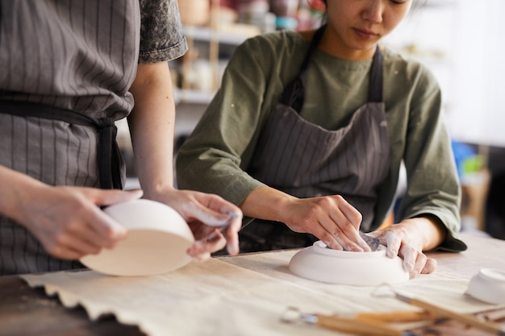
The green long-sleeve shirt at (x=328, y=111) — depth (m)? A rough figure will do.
Close to 1.73 meters.
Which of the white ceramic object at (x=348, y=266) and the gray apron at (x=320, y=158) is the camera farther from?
It would be the gray apron.
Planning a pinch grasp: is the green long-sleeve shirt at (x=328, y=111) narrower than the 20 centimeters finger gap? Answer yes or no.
No
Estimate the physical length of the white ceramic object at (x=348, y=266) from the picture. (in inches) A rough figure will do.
It measures roughly 7 inches.
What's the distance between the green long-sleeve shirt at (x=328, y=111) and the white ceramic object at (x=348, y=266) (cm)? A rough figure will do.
Close to 50 centimeters.
